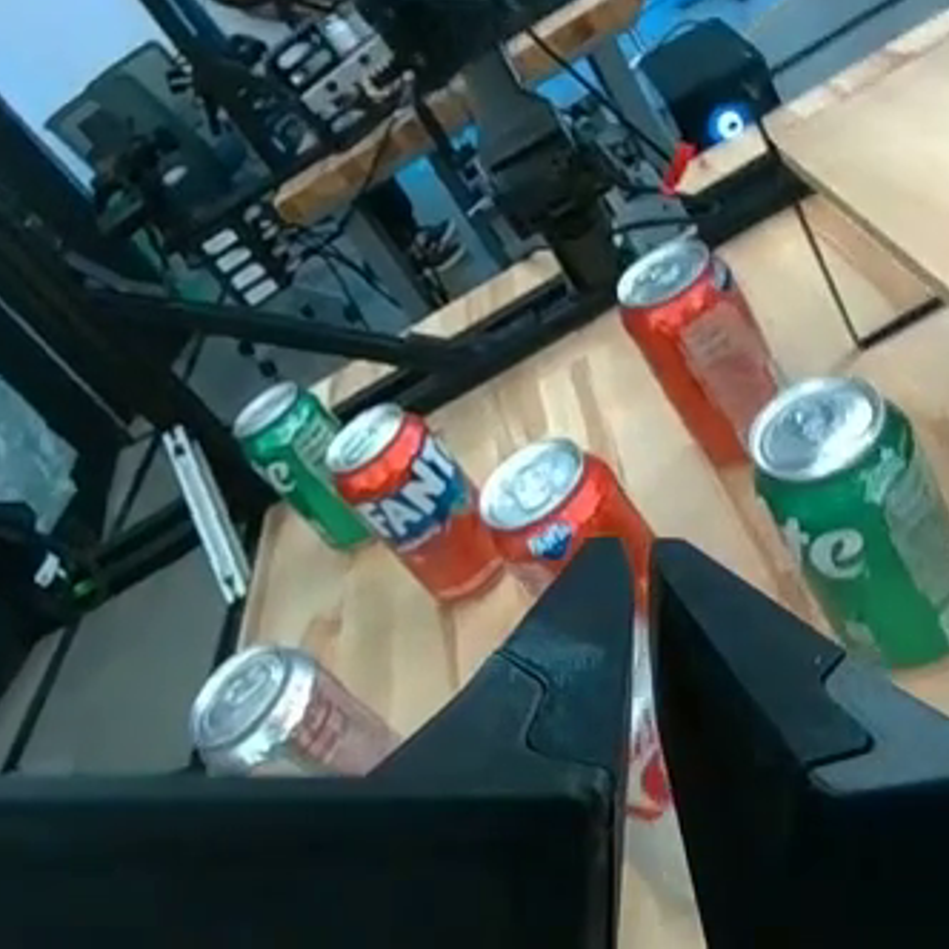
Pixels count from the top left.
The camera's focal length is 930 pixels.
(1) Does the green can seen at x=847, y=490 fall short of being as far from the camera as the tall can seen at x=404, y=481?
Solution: yes
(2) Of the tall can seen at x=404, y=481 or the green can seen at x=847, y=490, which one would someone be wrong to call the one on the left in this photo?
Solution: the green can
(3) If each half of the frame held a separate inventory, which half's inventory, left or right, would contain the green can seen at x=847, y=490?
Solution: right
